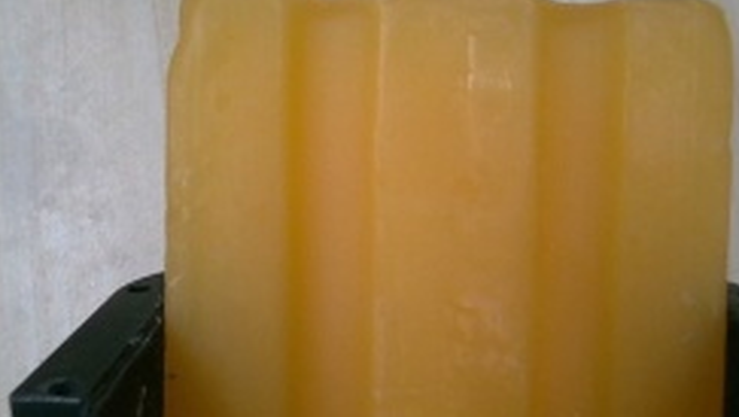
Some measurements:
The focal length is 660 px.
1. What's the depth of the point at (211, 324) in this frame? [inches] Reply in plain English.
The point at (211, 324) lies at roughly 3.0 in from the camera.
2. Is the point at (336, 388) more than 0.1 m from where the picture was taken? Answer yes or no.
No.
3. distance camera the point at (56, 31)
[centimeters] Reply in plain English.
The z-distance from the camera to the point at (56, 31) is 18.8 cm.
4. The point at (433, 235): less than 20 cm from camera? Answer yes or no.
Yes.
